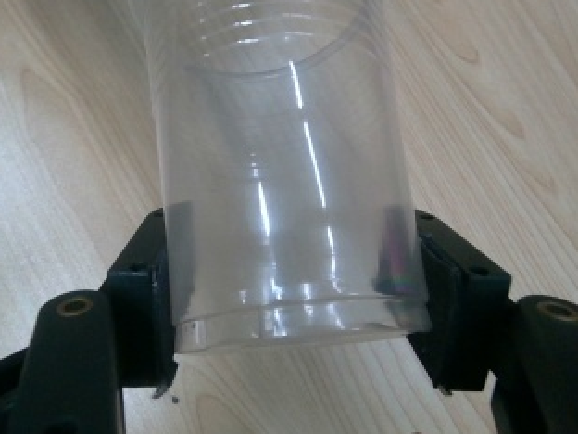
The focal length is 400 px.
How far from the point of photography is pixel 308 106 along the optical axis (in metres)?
0.07

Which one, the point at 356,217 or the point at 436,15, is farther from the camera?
the point at 436,15

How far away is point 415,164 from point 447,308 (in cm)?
16.0

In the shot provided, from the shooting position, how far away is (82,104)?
18.3 cm

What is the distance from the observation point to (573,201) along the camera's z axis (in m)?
0.25

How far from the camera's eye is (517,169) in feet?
0.79

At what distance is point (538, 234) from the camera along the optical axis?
239mm

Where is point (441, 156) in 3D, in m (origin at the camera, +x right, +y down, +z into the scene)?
(0.083, -0.033, 0.230)

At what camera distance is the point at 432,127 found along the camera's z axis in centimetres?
23.1

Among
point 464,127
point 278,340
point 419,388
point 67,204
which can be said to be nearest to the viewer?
point 278,340

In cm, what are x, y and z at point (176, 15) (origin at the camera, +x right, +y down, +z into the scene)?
(-2.2, -3.9, 7.5)

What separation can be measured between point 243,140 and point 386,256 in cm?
3.3

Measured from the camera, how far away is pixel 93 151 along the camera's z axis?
18.2 cm

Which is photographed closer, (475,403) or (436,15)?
(475,403)

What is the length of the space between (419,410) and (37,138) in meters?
0.23

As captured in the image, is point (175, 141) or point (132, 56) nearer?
point (175, 141)

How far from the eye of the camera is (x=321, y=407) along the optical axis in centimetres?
19.5

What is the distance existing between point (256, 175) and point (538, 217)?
22.3 cm

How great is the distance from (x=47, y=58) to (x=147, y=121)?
0.06 m

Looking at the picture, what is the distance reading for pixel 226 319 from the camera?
0.07m

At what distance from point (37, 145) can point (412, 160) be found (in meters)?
0.19

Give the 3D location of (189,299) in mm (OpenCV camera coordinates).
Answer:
(-18, 15, 73)

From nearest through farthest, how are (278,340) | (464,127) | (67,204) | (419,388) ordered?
(278,340)
(67,204)
(419,388)
(464,127)
